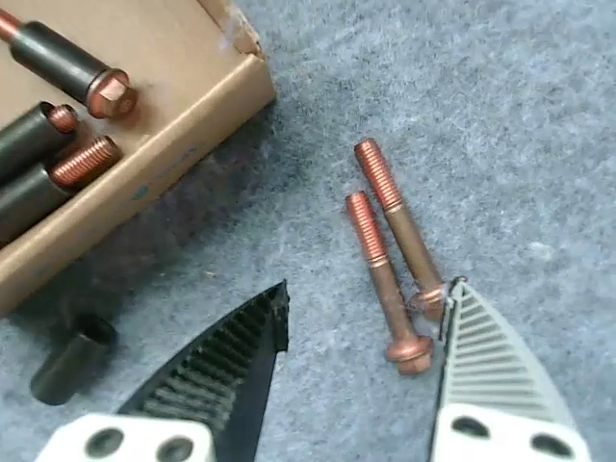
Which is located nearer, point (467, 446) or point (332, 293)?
point (467, 446)

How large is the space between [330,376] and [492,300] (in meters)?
0.07

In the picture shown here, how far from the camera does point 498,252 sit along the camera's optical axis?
17.7 centimetres

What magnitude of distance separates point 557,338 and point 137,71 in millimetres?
203

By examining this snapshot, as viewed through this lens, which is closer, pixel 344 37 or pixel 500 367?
pixel 500 367

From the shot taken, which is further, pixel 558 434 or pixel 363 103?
pixel 363 103

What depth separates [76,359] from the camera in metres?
0.17

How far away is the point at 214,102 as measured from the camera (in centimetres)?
12.6

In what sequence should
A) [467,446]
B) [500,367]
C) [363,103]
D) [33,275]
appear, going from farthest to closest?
1. [363,103]
2. [33,275]
3. [500,367]
4. [467,446]

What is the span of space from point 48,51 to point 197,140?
2.72 inches

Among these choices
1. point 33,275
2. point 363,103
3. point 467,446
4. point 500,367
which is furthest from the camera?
point 363,103

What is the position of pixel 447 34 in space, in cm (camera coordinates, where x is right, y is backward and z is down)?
(5.4, -17.0, -7.7)

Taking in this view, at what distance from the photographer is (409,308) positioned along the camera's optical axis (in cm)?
17.9

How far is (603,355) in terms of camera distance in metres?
0.18

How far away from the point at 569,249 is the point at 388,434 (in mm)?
107

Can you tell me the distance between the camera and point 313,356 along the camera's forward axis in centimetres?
18.3

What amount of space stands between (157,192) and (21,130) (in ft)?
0.17

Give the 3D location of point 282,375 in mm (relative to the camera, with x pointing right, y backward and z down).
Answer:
(-11, -185, 61)

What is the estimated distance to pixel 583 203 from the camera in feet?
0.57

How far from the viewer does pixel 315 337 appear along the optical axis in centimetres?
18.3

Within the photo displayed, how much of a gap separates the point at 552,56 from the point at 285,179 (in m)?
0.12

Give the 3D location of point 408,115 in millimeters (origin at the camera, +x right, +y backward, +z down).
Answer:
(40, -173, -46)

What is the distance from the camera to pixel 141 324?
184mm
